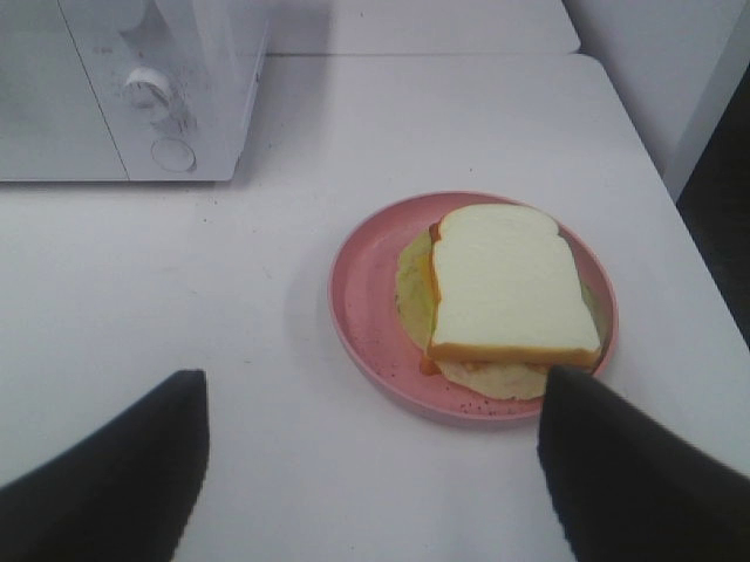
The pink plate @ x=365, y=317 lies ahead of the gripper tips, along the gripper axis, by 30 centimetres.
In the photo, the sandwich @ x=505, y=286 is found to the right of the gripper.
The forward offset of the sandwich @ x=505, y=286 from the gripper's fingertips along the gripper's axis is 26 centimetres.
